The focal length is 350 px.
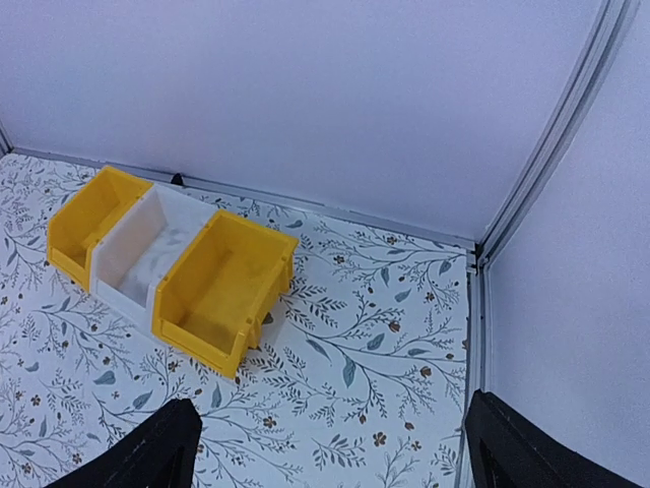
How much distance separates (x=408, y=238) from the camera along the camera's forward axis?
54.3cm

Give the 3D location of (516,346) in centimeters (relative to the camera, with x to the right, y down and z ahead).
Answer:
(24.9, 13.7, 39.3)

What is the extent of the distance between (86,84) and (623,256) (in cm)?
80.3

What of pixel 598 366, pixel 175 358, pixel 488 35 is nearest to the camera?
pixel 598 366

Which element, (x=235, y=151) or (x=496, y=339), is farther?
(x=235, y=151)

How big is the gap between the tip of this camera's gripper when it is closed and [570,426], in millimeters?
301

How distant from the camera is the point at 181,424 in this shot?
0.087m

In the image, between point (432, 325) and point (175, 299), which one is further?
point (432, 325)

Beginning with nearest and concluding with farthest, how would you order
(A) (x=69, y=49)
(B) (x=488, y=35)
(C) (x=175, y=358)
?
(B) (x=488, y=35) → (C) (x=175, y=358) → (A) (x=69, y=49)

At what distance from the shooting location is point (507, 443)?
0.232 feet

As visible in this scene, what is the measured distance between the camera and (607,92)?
27.3 cm

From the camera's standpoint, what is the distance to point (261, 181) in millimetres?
583

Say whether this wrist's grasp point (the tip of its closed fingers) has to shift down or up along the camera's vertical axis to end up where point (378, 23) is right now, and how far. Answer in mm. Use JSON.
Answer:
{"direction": "up", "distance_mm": 303}

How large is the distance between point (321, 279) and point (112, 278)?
0.301m

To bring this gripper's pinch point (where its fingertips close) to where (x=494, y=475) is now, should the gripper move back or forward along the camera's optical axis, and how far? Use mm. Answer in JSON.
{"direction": "back", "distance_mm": 18}

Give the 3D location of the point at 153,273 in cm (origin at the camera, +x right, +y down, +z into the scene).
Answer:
(-24.9, 4.7, 45.7)

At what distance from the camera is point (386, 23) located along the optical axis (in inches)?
13.35

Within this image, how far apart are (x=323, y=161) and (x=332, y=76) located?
0.466 ft

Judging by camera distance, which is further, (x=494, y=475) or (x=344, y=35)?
(x=344, y=35)

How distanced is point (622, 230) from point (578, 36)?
0.750 ft

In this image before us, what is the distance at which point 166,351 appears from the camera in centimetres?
39.3

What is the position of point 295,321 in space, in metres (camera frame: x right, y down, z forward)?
(-0.041, 0.103, 0.438)

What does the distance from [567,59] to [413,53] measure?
0.628ft

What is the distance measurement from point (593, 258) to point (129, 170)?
75.7cm

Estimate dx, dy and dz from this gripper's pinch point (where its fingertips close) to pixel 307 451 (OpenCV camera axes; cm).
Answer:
(-2.3, 18.2, 24.4)

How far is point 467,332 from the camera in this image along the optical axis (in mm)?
447

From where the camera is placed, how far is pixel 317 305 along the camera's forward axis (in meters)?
0.456
